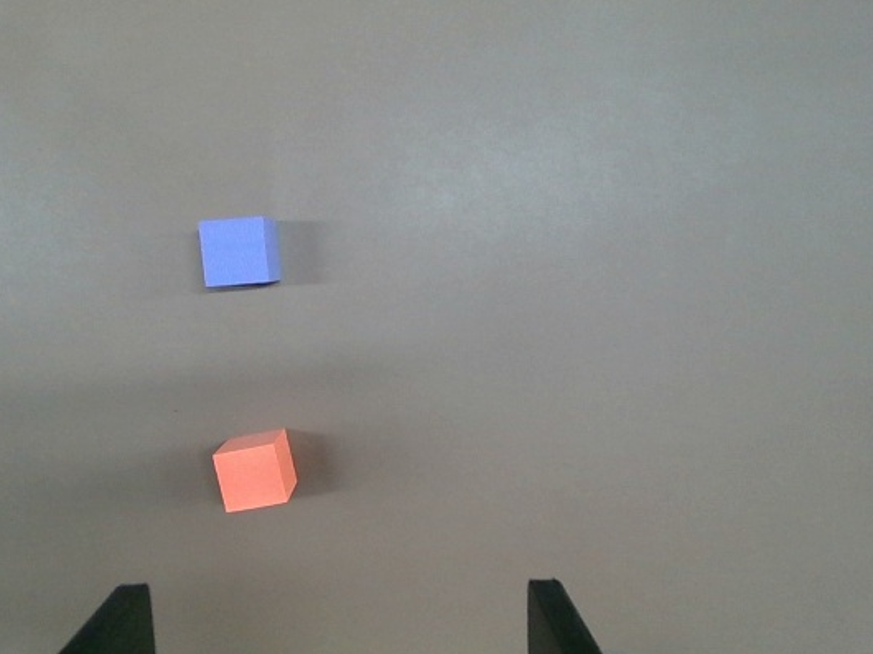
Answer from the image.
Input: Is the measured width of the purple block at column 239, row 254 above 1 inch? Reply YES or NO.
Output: YES
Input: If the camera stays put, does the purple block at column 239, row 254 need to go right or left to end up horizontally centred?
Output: right
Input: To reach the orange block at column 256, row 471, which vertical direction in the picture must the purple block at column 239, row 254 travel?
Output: down
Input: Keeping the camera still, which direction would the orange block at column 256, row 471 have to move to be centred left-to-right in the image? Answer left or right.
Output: right
